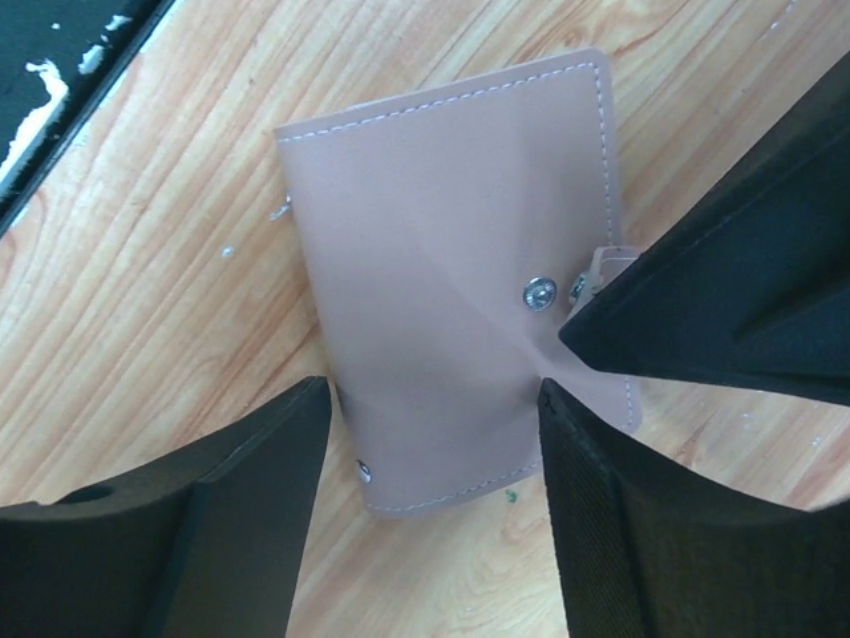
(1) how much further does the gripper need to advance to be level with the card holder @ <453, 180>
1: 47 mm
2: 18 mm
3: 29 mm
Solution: 3
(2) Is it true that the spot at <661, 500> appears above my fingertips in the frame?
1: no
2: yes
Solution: 1
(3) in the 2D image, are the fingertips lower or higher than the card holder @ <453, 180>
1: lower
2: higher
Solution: 1
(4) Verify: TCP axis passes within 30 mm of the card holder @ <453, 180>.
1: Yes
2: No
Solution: 2
